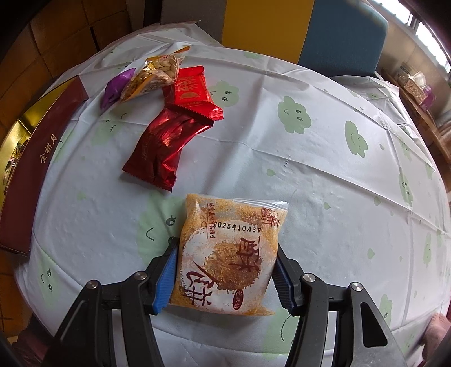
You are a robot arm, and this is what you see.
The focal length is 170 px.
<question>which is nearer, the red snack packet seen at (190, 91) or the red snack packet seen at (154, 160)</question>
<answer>the red snack packet seen at (154, 160)</answer>
